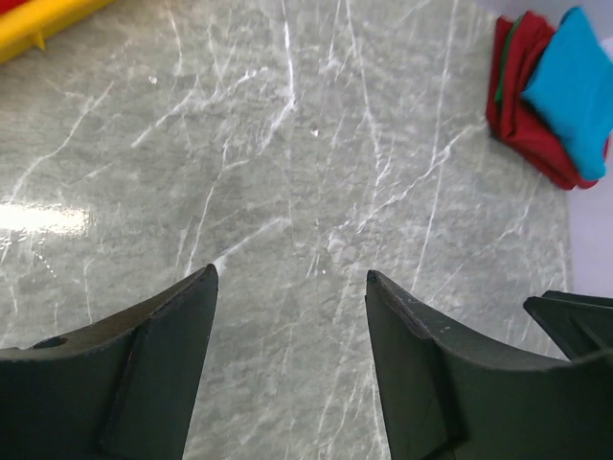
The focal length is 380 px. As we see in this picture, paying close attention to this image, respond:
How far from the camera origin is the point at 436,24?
0.56 metres

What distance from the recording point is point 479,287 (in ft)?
1.86

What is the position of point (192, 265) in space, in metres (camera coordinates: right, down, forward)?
(-0.104, 0.031, 0.346)

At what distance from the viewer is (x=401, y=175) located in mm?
498

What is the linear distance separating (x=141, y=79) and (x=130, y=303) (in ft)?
0.65

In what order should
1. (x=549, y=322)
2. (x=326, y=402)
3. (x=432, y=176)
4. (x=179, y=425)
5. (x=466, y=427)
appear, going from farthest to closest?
(x=432, y=176) → (x=326, y=402) → (x=549, y=322) → (x=179, y=425) → (x=466, y=427)

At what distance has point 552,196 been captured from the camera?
706 millimetres

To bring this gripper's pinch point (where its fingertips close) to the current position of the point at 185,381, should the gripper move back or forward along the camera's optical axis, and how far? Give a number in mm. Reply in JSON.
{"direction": "back", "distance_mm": 36}

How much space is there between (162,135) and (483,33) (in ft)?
1.89

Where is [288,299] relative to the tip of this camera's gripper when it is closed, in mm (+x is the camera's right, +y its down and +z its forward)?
(-11, 53, 246)

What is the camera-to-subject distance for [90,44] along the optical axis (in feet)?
1.03

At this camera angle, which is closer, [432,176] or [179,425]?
[179,425]

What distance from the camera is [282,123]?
408 mm

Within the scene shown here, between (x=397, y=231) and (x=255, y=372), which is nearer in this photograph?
(x=255, y=372)

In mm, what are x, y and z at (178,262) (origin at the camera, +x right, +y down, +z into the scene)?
(-115, 27, 339)

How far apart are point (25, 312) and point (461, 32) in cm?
67.5

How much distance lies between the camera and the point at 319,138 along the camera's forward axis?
43.2 cm

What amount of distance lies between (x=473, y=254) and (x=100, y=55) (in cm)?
53.1

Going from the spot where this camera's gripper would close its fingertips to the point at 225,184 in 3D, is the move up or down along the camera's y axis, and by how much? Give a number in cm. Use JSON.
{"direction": "up", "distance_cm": 6.5}

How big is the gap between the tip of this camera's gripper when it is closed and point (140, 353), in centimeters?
7.4

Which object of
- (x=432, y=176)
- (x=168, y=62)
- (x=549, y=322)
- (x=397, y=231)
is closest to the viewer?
(x=549, y=322)

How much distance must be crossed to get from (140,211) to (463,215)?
44.6cm

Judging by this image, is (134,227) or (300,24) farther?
(300,24)

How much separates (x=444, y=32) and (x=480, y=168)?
0.712ft

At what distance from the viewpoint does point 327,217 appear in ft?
1.41

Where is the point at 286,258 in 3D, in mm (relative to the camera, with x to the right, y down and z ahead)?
(-19, 27, 398)

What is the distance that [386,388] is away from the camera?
0.11 m
